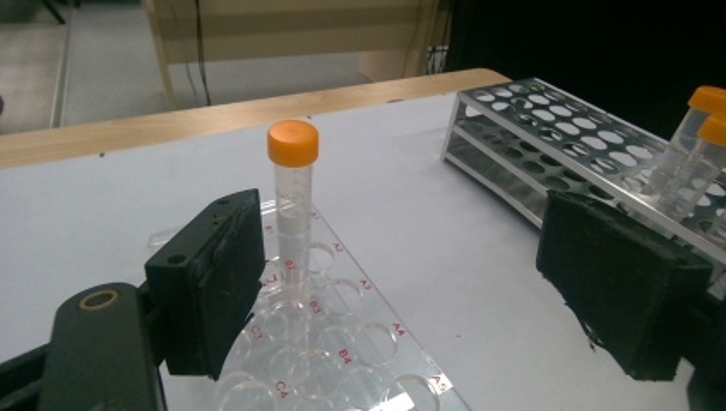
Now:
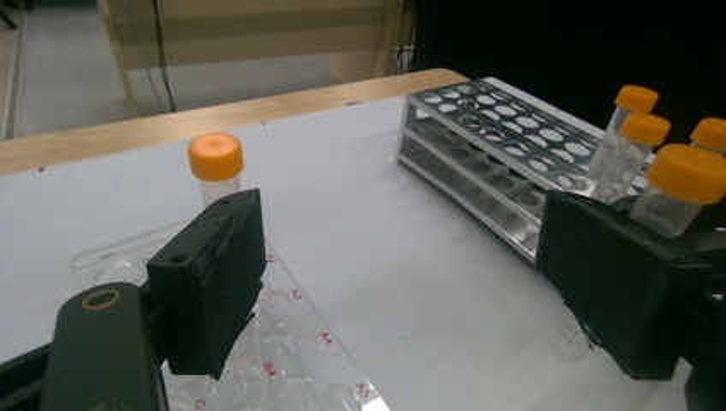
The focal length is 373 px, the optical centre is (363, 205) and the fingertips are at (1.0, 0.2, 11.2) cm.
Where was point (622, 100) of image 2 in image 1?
[696, 101]
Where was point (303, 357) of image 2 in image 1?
[374, 346]
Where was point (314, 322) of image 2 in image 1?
[384, 313]
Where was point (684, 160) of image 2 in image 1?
out of view
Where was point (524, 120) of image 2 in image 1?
[581, 121]
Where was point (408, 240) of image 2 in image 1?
[457, 238]
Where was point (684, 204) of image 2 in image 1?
out of view
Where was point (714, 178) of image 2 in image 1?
out of view
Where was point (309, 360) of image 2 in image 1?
[379, 350]
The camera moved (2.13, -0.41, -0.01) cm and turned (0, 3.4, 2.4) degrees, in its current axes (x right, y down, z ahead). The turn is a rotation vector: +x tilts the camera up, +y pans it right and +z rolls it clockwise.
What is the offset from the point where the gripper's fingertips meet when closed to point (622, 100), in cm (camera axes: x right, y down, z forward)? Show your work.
Same point in image 1: (696, 101)
Lens distortion: small
With the camera's turn undone = (696, 101) rotated by (0, -3.4, -2.4) degrees = (654, 93)
Parallax in x = 654 - 622 = 32 px
Pixels from centre = 654 - 363 = 291 px
Depth = (focal length × move right - pixels from centre × move ahead) / parallax = (373 × 2.13 - 291 × (-0.01)) / 32 = (794.49 - (-2.91)) / 32 = 797.4 / 32 = 24.9 cm
Right of the camera ≈ 17.5 cm
Down from the camera ≈ -7.1 cm
From the fingertips = (right, down, depth) - fingertips = (17.5, -7.1, 24.9) - (1.0, 0.2, 11.2) = (16.5, -7.3, 13.7) cm
Between the fingers? no
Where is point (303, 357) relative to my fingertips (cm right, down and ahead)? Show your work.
Same point in image 1: (374, 346)
Lens distortion: small
With the camera's turn undone = (374, 346) rotated by (0, -3.4, -2.4) degrees = (358, 346)
Parallax in x = 358 - 303 = 55 px
Pixels from centre = 358 - 363 = -5 px
Depth = (focal length × move right - pixels from centre × move ahead) / parallax = (373 × 2.13 - (-5) × (-0.01)) / 55 = (794.49 - 0.05) / 55 = 794.44 / 55 = 14.4 cm
Right of the camera = (x - centre x) × depth / focal length = (303 - 363) × 14.4 / 373 = -2.3 cm
Down from the camera = (y - centre y) × depth / focal length = (357 - 205) × 14.4 / 373 = 5.9 cm
From the fingertips = (right, down, depth) - fingertips = (-2.3, 5.9, 14.4) - (1.0, 0.2, 11.2) = (-3.3, 5.7, 3.2) cm
Between the fingers? no
